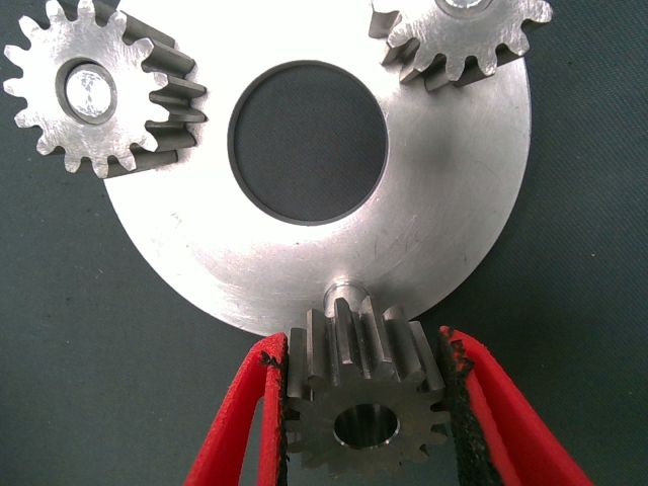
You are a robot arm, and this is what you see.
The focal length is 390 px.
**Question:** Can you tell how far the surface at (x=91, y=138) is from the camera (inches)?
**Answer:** 3.9

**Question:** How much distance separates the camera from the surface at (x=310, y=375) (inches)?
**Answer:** 3.2

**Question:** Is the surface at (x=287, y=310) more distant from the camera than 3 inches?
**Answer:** yes

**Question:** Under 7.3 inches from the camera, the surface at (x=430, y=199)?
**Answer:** yes

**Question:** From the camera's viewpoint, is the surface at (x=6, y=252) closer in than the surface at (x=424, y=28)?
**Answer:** no

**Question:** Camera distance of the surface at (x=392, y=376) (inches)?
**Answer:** 3.2

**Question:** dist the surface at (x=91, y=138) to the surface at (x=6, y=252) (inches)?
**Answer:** 3.2

